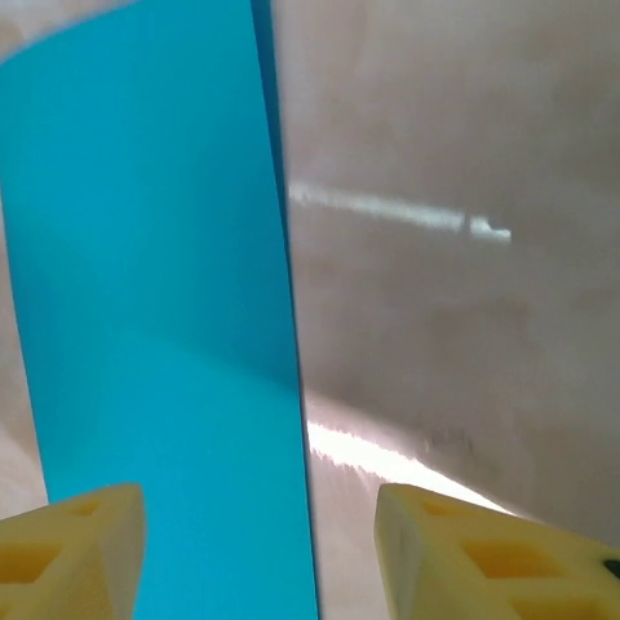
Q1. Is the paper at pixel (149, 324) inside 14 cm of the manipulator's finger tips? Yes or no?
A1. Yes

